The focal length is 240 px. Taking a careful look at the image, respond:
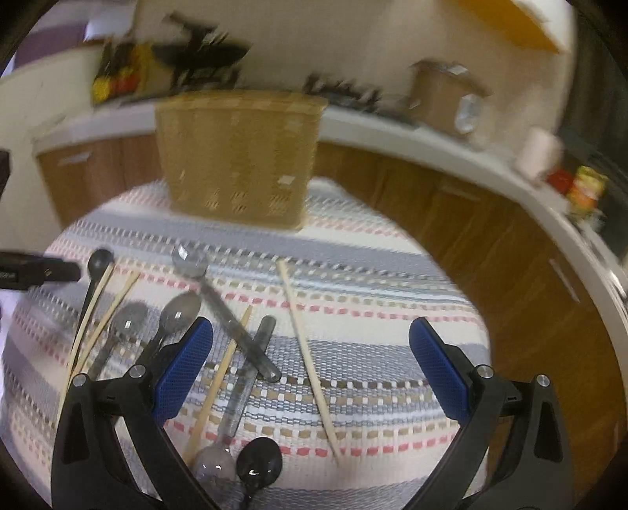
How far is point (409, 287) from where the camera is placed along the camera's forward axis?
0.297 meters

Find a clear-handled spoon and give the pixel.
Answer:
(190, 261)

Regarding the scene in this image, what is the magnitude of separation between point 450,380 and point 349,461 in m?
0.163

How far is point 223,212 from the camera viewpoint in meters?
0.292

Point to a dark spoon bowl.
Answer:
(259, 465)

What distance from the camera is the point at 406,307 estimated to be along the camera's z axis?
0.902 feet

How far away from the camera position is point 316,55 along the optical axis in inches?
27.43

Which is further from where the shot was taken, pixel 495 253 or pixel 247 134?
pixel 495 253

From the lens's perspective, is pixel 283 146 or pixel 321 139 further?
pixel 321 139

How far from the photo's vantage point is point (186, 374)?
76 mm

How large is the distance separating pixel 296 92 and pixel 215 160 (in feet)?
2.403

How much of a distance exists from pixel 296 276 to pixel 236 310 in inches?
3.19

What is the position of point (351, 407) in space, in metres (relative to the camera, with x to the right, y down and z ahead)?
(0.036, 0.141, 0.190)

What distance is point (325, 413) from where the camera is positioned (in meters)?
0.184

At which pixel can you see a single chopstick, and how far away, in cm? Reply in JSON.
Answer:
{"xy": [306, 353], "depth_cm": 22.3}

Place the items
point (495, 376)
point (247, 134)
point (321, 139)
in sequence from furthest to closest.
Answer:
point (321, 139) > point (247, 134) > point (495, 376)

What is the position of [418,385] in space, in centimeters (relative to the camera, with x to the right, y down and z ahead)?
(11.1, 13.6, 21.0)

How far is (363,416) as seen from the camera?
0.607 feet

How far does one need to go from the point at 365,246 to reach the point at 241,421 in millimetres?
265

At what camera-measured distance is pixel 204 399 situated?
17.4 centimetres
